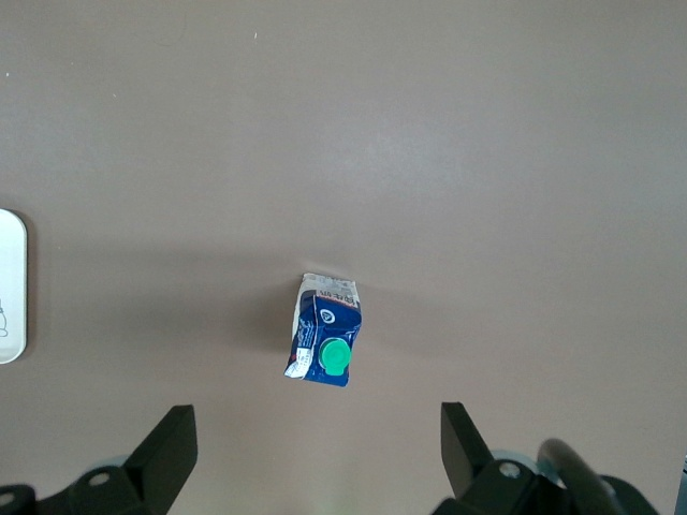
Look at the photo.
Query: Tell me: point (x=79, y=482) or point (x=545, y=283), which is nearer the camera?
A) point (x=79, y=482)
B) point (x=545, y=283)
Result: A
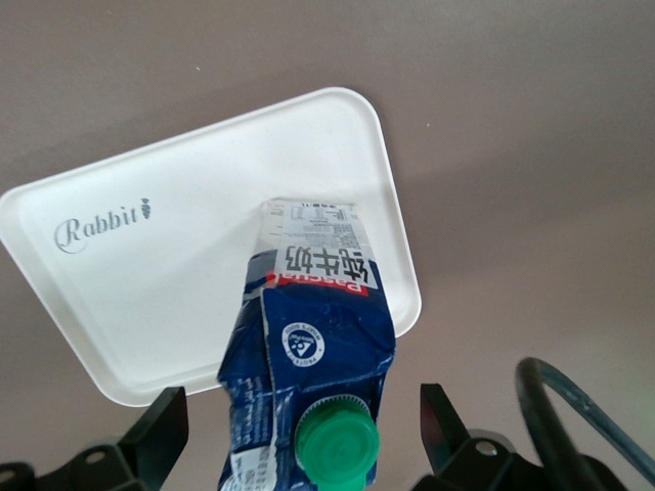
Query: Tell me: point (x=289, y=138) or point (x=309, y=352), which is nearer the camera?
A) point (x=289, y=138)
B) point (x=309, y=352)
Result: B
